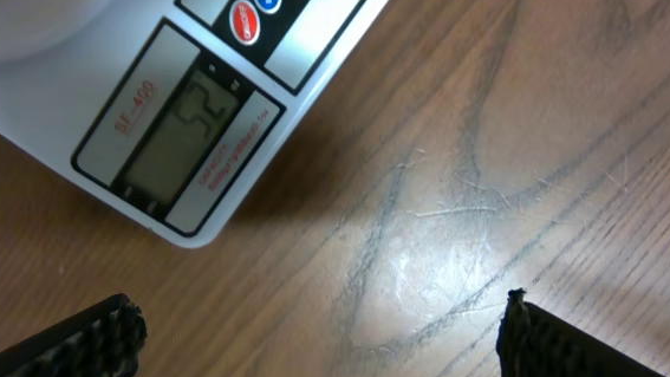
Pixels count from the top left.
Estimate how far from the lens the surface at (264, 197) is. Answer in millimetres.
Roughly 174 mm.
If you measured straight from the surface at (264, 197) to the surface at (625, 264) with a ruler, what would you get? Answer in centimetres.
Around 17.6 cm, point to point.
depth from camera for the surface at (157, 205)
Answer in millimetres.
Somewhere near 153 mm.
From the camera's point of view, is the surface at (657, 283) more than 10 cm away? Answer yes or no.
yes
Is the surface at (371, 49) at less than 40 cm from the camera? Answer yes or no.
yes
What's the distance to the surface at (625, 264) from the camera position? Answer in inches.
I'd say 7.4 in.
